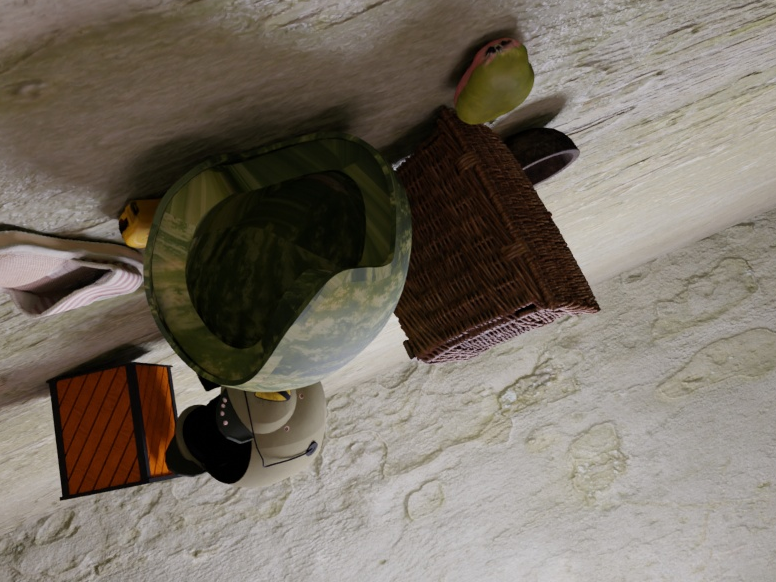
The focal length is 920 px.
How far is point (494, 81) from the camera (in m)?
0.869
